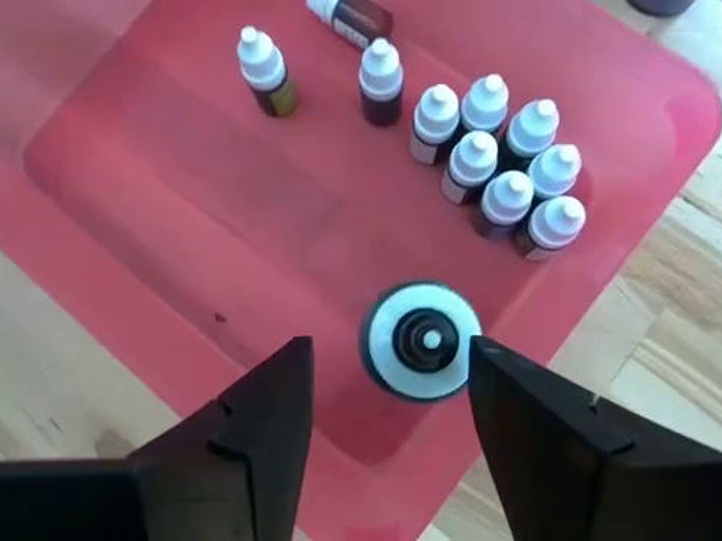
On the wrist cam picture, the white-capped bottle at (x=436, y=110) is away from where the fingers aim, vertically, by 4.8 cm up.
On the wrist cam picture, the white cap at (x=486, y=98) is away from where the fingers aim, vertically, by 5.3 cm up.
The gripper's remaining advance to be level with the white cap at (x=486, y=98) is 9.8 cm.
The white cap at (x=486, y=98) lies to the gripper's right.
Relative to the jaws, the side-to-side position of the white-capped bottle at (x=436, y=110) is 2.2 cm right.
